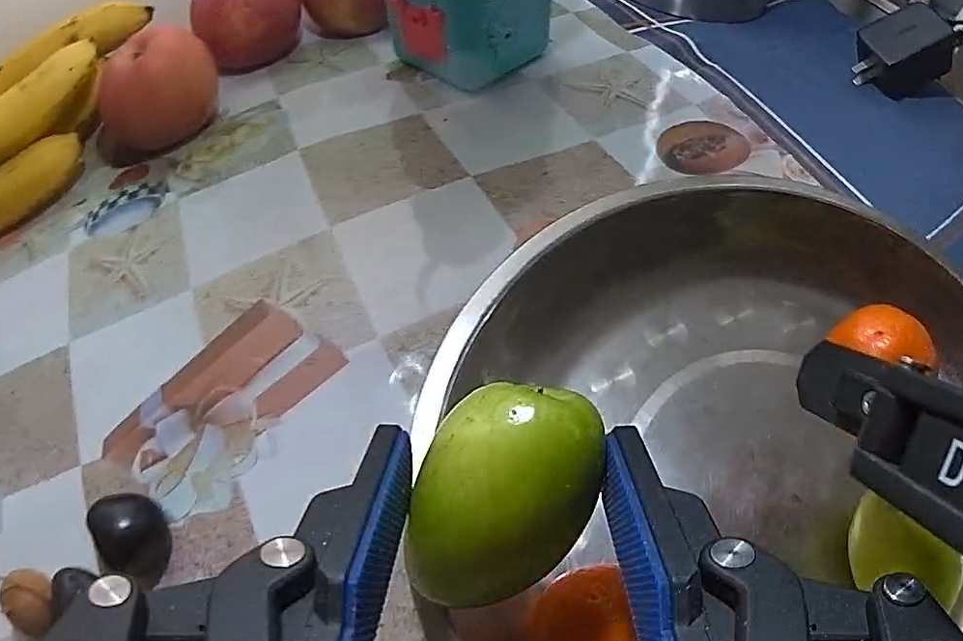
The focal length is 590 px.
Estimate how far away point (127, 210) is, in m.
0.258
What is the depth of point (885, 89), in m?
0.315
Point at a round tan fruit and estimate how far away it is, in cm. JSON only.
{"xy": [158, 90], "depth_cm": 26.0}
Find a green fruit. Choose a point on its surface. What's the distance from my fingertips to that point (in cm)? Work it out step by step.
Where the fingertips would meet: at (497, 438), depth ≈ 13.1 cm
Green fruit: at (507, 487), depth ≈ 10.3 cm
Ahead = object depth - fingertip depth = 10.3 - 13.1 = -2.8 cm
Right of the fingertips ≈ 0.2 cm
Down from the fingertips ≈ 0.2 cm
Distance = √(ahead² + right² + down²) = √((-2.8)² + 0.2² + 0.2²) = 2.8 cm
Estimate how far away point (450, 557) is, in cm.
10.4
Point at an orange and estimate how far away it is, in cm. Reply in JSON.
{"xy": [888, 334], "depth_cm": 12.9}
